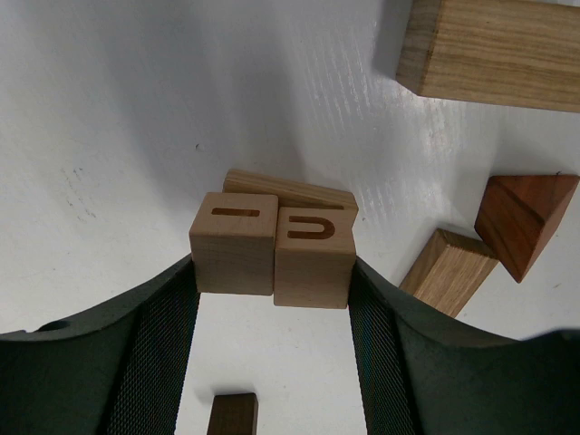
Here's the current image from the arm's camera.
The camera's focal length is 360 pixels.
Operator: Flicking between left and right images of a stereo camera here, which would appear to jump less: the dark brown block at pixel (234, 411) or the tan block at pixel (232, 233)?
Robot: the dark brown block
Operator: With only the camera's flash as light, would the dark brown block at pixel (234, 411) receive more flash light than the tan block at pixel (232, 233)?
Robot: no
